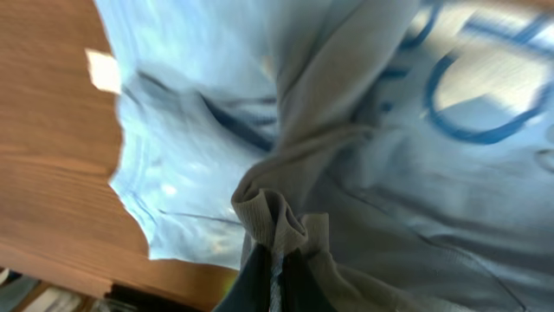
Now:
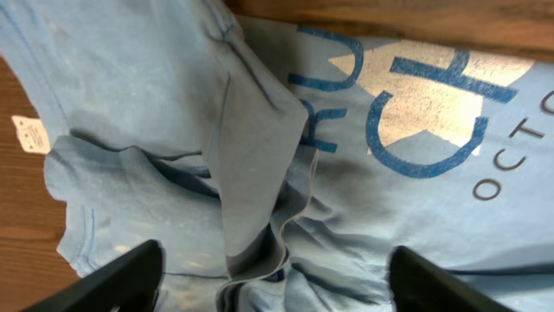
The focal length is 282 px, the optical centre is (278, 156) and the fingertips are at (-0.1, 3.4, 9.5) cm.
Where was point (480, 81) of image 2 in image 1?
[552, 47]
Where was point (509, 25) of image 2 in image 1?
out of view
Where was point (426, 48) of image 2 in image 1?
[504, 9]
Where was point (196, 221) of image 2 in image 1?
[241, 167]
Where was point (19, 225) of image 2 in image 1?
[77, 158]
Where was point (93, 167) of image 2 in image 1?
[157, 106]
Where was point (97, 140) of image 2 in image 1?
[162, 83]
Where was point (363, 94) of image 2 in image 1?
[428, 54]
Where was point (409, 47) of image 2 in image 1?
[486, 6]
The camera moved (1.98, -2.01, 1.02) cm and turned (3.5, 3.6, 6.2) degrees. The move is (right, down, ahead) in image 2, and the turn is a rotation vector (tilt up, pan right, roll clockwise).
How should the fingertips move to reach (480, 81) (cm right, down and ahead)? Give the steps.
In image 1: (552, 47)
Lens distortion: small
With the camera's turn undone = (552, 47) rotated by (-3.5, -3.6, -6.2) degrees = (503, 46)
Shift in y = 46 - 81 = -35 px
Pixels from centre = 46 - 156 = -110 px
Depth = (focal length * move down - pixels from centre * move ahead) / shift = (282 * (-2.01) - (-110) * 1.02) / (-35) = (-566.82 - (-112.2)) / (-35) = -454.62 / (-35) = 13.0 cm
Right of the camera ≈ 9.5 cm
Down from the camera ≈ -3.5 cm
Offset = (right, down, depth) - fingertips = (9.5, -3.5, 13.0) - (-0.1, 3.4, 9.5) = (9.6, -6.9, 3.5) cm
Between the fingers? no
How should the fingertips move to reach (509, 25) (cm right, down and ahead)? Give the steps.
In image 1: out of view, so can't triangulate
Depth ≈ 11.7 cm
Right of the camera = (x - centre x) * depth / focal length = (509 - 278) * 11.7 / 282 = 9.6 cm
Down from the camera = (y - centre y) * depth / focal length = (25 - 156) * 11.7 / 282 = -5.4 cm
Offset = (right, down, depth) - fingertips = (9.6, -5.4, 11.7) - (-0.1, 3.4, 9.5) = (9.7, -8.8, 2.2) cm
Between the fingers? no
